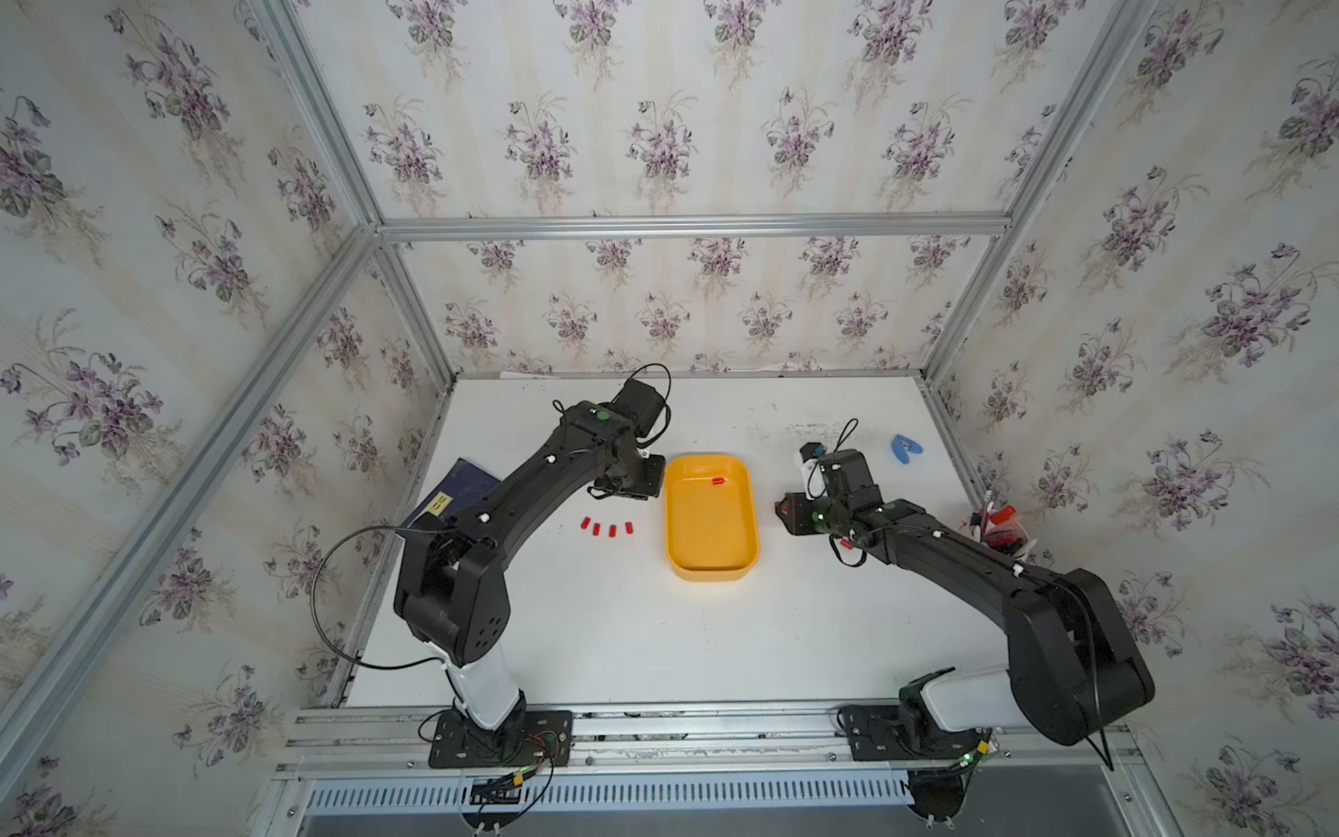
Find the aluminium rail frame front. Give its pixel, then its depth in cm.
(780, 770), 72.7 cm
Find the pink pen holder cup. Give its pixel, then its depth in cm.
(1004, 530), 86.1 cm
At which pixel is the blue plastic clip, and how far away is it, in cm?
(899, 443), 108.4 cm
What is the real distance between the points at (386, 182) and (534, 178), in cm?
26.1
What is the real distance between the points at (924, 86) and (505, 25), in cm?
65.9
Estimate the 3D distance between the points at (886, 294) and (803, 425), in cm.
33.7
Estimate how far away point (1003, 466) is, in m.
1.04
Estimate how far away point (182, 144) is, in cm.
60.3
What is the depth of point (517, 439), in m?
1.11
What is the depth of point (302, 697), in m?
0.79
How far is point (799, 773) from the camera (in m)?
0.73
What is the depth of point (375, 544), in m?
0.98
